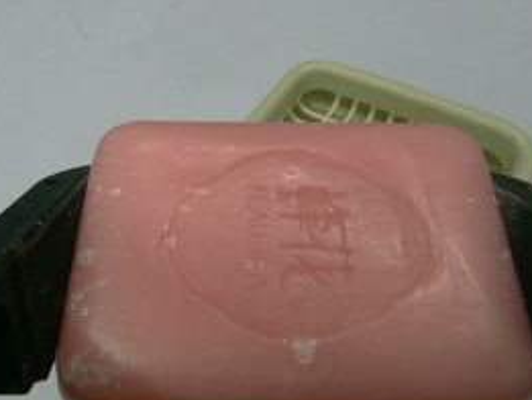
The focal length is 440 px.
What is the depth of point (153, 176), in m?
0.077
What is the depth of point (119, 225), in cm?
7.3
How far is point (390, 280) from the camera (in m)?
0.068
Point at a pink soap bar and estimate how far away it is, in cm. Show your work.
Pixel: (294, 282)
Edge pixels: (72, 268), (512, 268)
Span in pixels = 512 − 72 = 440 px
True span ≈ 7.2 cm
Depth = focal length × true span / span in pixels = 440 × 7.2 / 440 = 7.2 cm
